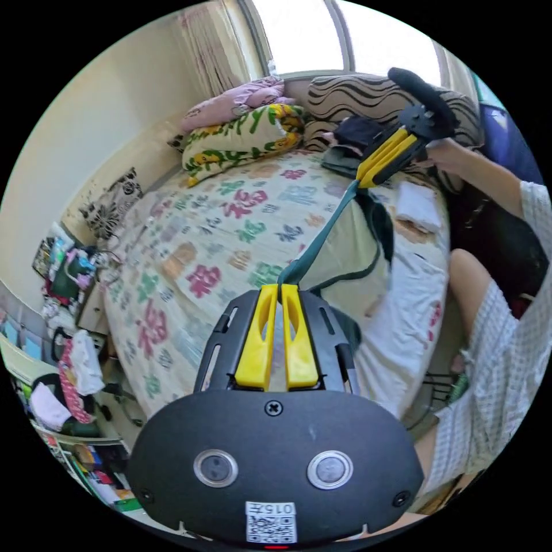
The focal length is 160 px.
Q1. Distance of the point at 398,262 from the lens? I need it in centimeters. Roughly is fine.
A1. Around 51 cm

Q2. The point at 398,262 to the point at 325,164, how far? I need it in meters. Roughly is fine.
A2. Around 0.78 m

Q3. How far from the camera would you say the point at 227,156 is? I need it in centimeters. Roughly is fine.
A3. Around 108 cm

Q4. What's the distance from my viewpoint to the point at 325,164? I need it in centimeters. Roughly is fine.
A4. Around 86 cm

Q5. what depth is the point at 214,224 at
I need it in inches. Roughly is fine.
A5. Around 32 in

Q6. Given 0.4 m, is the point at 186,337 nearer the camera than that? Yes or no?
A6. No

